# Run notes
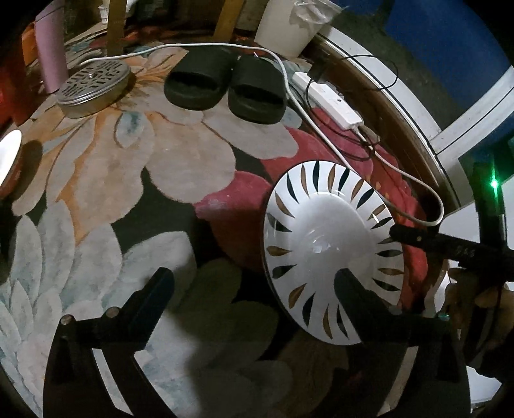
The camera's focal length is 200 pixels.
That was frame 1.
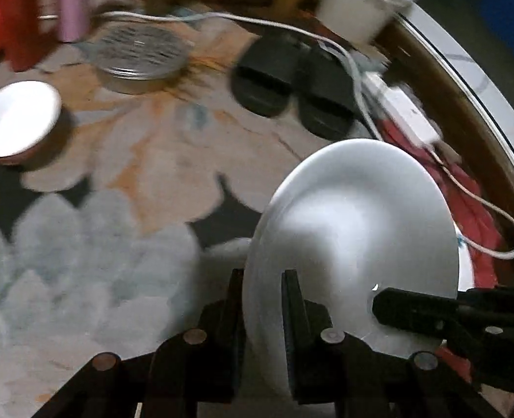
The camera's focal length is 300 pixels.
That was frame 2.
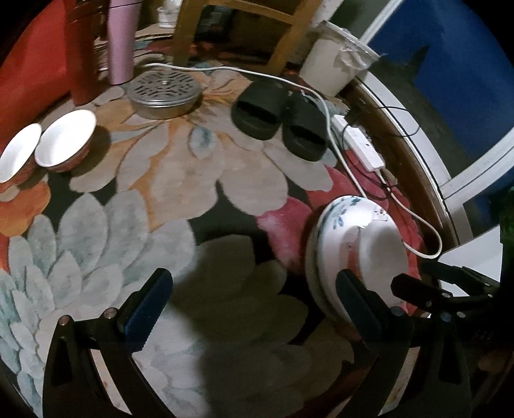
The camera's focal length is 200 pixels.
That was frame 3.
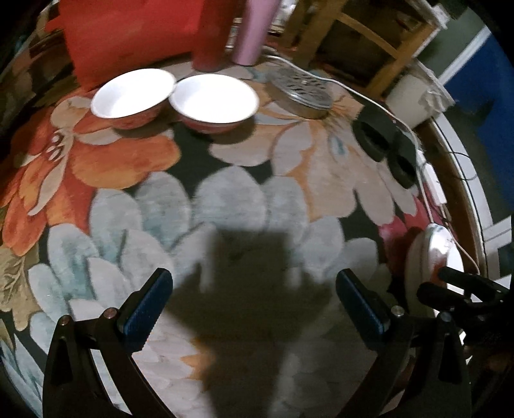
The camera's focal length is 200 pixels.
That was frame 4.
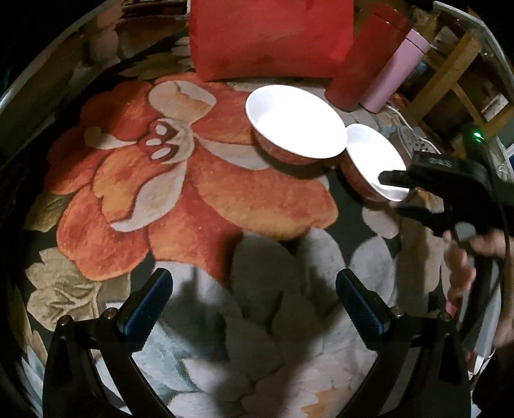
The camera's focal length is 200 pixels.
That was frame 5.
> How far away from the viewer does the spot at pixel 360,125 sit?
Looks like 211 mm.
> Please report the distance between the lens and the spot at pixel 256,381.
That's 132 mm.
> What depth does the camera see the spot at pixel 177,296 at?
Looks like 148 mm.
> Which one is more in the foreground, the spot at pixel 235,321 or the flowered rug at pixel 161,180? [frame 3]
The spot at pixel 235,321, it seems.
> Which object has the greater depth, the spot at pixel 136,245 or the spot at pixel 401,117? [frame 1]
The spot at pixel 401,117.
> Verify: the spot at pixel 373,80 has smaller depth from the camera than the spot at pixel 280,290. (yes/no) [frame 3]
No.
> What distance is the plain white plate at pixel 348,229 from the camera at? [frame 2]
It's 144 mm away.
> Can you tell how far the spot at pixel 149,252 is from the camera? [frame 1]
It's about 165 mm away.
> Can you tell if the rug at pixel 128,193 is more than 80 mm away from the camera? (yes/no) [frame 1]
Yes.
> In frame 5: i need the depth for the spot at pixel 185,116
That's 216 mm.
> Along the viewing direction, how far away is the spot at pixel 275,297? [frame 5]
Roughly 166 mm.
